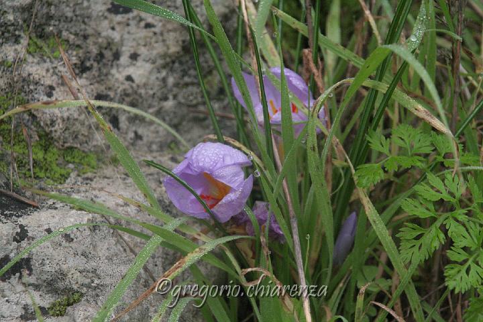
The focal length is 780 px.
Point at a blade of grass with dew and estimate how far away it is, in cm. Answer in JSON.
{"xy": [362, 194], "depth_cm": 35.6}
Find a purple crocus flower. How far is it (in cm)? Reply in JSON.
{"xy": [277, 98], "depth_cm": 42.7}
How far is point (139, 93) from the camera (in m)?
0.446
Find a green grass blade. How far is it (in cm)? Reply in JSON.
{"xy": [95, 103], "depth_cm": 36.3}
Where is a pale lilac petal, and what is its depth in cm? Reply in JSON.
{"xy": [215, 157], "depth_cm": 35.8}
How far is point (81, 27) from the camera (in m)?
0.427
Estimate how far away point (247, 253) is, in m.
0.385
